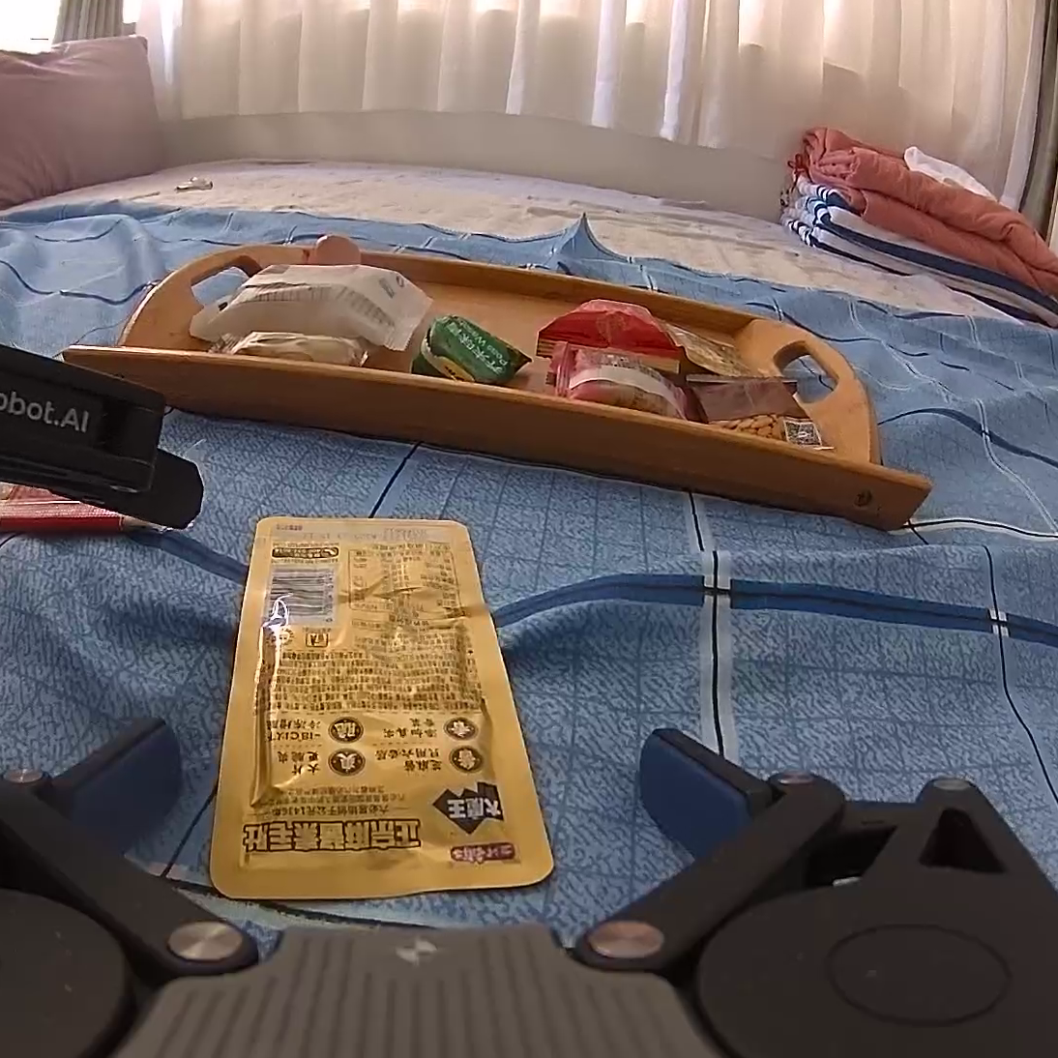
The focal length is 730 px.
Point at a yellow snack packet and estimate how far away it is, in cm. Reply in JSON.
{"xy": [376, 766], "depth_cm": 14.5}
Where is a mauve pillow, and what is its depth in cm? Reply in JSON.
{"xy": [27, 125], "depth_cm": 112.9}
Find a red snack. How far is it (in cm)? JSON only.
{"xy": [602, 325], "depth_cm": 30.0}
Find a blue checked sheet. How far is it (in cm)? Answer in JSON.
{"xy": [1015, 639], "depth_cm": 17.7}
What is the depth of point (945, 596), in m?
0.18
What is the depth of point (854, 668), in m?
0.17
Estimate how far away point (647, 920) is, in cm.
6.0
